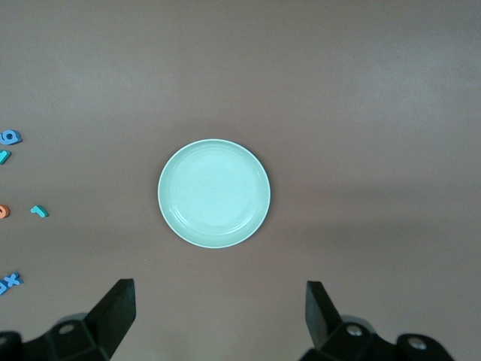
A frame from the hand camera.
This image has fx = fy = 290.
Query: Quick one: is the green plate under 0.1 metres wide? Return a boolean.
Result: false
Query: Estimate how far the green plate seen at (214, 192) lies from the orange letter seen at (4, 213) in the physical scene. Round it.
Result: 0.40 metres
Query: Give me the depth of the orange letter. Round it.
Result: 0.54 metres
